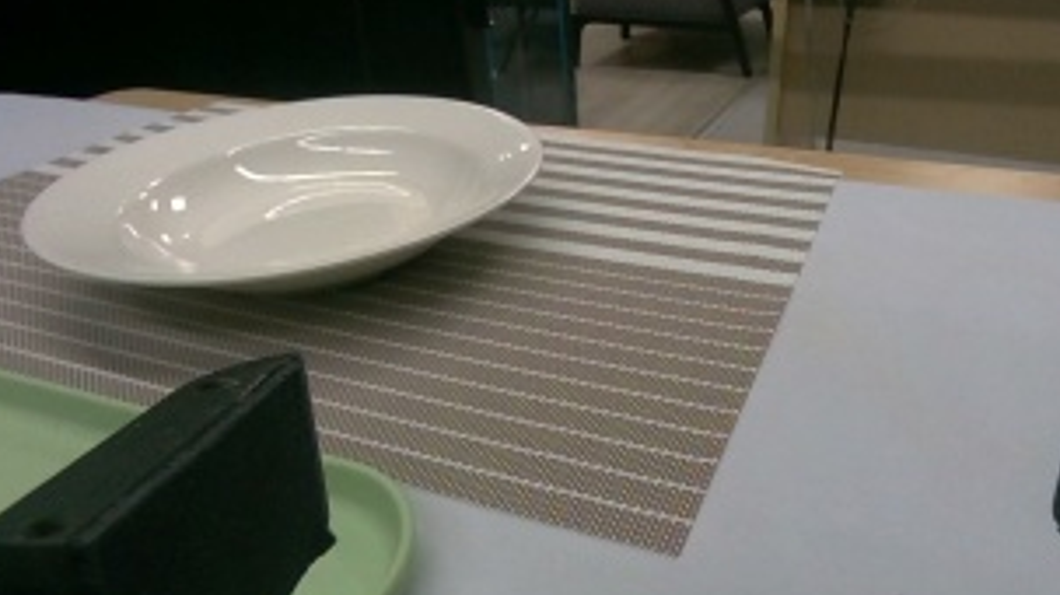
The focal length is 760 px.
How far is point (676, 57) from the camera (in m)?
3.470
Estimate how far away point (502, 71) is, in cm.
184.9
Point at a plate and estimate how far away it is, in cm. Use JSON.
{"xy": [281, 187], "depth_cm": 38.7}
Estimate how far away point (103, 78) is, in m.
0.989
